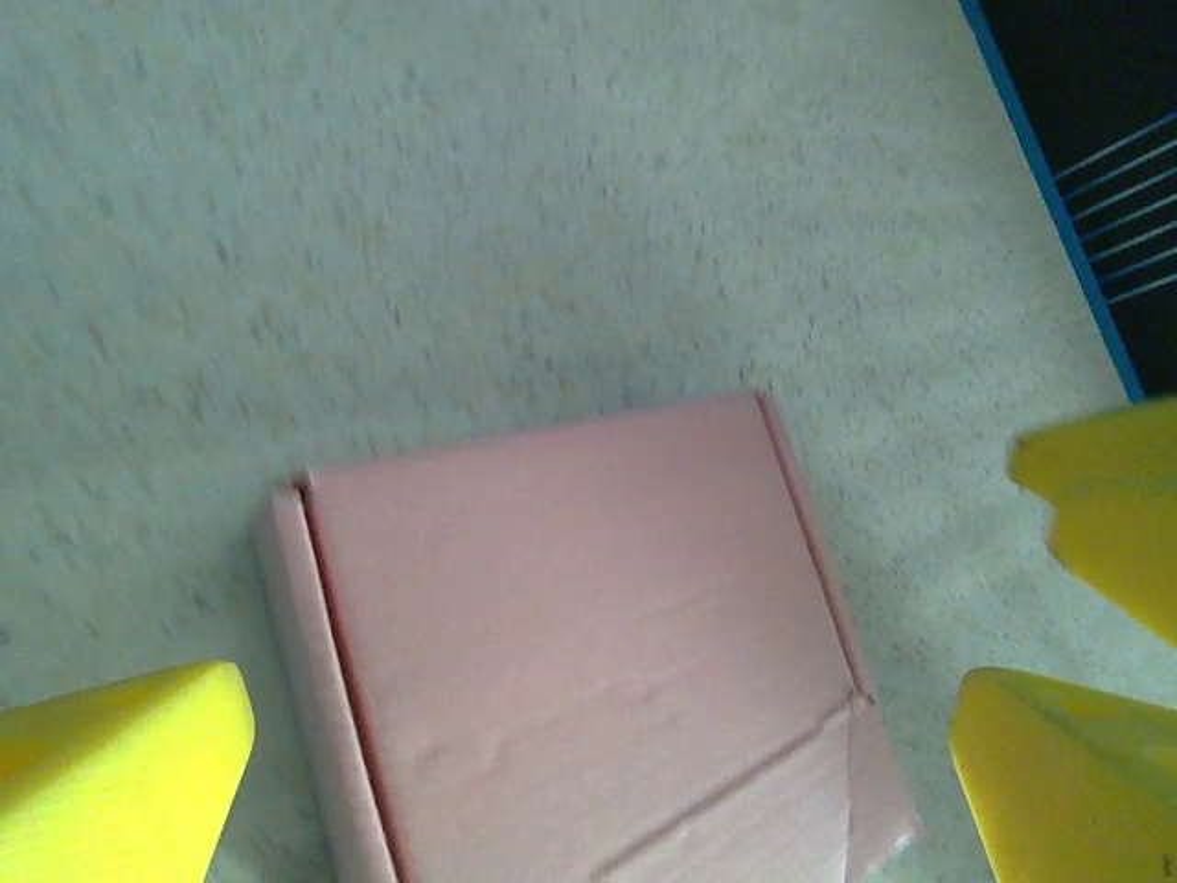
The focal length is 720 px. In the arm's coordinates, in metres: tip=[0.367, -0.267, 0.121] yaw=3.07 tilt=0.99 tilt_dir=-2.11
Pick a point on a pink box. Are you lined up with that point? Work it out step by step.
Pink box: pixel (574, 653)
Spot straight below the gripper: (414, 707)
Error right in the picture ≈ 0.037 m
Error up in the picture ≈ 0.013 m
Picture right, in the arm's axes = (cos(yaw), sin(yaw)) = (cos(3.07), sin(3.07)) = (-0.997, 0.072)
Picture up, in the arm's axes = (-sin(yaw), cos(yaw)) = (-0.072, -0.997)
Move = error right × picture right + error up × picture up = 0.037 × (-0.997, 0.072) + 0.013 × (-0.072, -0.997) = (-0.038, -0.010) m
Goal = tip + move = (0.367, -0.267) + (-0.038, -0.010) = (0.329, -0.277) m
Distance to move = √((-0.038)² + (-0.010)²) = 0.039 m
Lined up (within 0.02 m)? 0.039 ≥ 0.02, so no
